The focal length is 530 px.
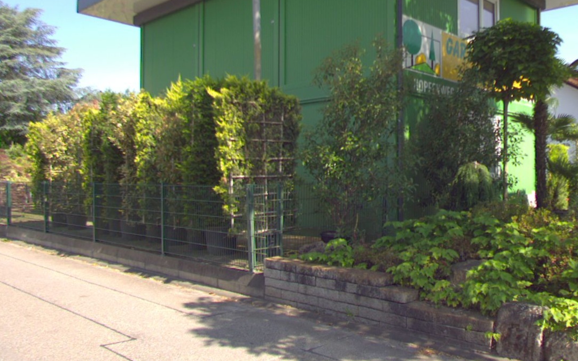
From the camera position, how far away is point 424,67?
370 inches

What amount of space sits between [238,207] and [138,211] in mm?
3191

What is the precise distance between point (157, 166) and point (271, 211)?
2.55m

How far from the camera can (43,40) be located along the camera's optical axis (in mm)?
55942

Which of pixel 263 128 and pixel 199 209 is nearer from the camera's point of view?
pixel 263 128

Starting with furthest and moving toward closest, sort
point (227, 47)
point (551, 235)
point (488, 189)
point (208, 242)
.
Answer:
point (227, 47) > point (208, 242) > point (488, 189) > point (551, 235)

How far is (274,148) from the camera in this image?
7.64 meters

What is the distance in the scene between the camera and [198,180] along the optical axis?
26.3 feet

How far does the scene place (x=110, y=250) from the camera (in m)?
9.73

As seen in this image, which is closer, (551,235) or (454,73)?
(551,235)

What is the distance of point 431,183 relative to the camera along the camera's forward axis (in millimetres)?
9427

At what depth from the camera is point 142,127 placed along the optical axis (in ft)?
29.6

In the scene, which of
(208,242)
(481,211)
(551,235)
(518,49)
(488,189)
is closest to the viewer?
(551,235)

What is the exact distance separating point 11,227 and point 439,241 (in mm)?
12008

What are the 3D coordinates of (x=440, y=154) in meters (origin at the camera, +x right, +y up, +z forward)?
(2.54, 0.43, 8.68)

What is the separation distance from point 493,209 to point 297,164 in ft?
9.50

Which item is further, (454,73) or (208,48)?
(208,48)

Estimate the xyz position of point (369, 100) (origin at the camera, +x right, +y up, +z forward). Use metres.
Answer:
(1.06, 1.03, 6.90)

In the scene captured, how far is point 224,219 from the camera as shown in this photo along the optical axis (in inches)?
284

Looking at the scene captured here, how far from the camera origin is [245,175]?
24.0ft

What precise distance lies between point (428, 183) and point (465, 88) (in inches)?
71.4

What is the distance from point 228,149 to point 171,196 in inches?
71.9

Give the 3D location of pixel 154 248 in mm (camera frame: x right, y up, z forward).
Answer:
(-2220, -1106, 9334)
